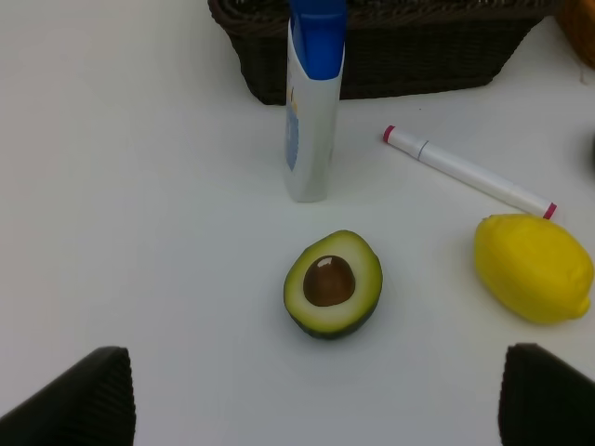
1. how far the yellow lemon seen at (x=533, y=267) from gripper fingers
29.4 cm
2. Compute the distance along the gripper's forward axis from the finger tips to the blue-capped white bottle seen at (x=312, y=97).
27.5 cm
3. How far to go forward till I'm level with the halved avocado seen at (x=333, y=284)?
23.1 cm
4. How far should the end effector advance along its axis to be level with the white pink-tipped marker seen at (x=467, y=171)?
36.4 cm
